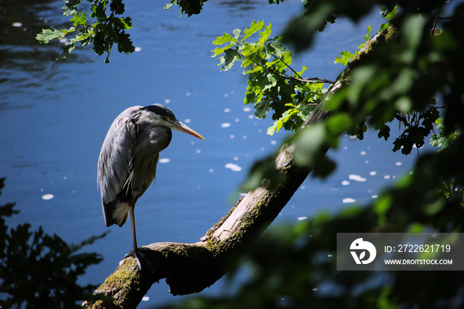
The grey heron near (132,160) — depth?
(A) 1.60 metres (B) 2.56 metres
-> (B)
